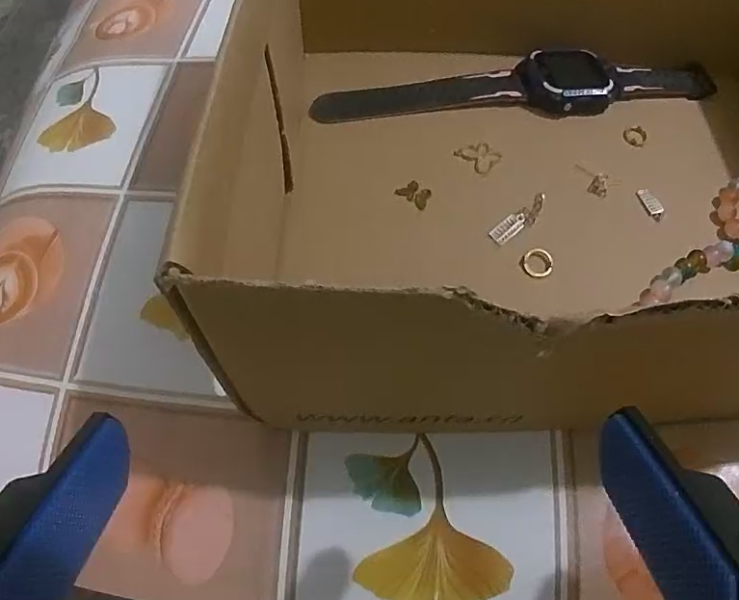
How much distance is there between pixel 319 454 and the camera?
8.63 inches

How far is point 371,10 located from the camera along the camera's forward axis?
0.926 feet

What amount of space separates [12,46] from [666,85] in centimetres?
134.4

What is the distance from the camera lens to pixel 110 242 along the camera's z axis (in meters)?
0.263

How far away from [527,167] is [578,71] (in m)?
0.067

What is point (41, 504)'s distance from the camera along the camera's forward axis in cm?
7.6

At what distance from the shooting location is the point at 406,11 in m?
0.283

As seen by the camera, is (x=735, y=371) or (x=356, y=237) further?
(x=356, y=237)

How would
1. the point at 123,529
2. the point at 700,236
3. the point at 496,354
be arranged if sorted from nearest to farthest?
the point at 496,354 < the point at 123,529 < the point at 700,236

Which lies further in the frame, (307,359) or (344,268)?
(344,268)

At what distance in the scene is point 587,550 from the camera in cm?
19.9

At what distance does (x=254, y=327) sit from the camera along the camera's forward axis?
139 millimetres

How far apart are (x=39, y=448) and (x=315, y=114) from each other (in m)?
0.204

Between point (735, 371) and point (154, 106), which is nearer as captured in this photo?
point (735, 371)

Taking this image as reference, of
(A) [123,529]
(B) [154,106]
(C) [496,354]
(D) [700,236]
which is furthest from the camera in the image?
(B) [154,106]

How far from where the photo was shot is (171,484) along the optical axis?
0.212 meters

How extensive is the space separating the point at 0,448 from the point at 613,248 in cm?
28.4

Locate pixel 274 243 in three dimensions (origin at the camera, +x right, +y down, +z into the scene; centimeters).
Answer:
(-3.8, -2.3, 23.7)

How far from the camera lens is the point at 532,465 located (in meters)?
0.216

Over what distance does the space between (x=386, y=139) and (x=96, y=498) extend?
22.4cm

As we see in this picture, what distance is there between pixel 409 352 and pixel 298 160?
0.152 m

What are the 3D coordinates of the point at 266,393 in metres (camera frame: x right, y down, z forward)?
(-0.032, 0.030, 0.183)

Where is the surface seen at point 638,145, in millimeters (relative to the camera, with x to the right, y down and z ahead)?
(137, -77, 273)
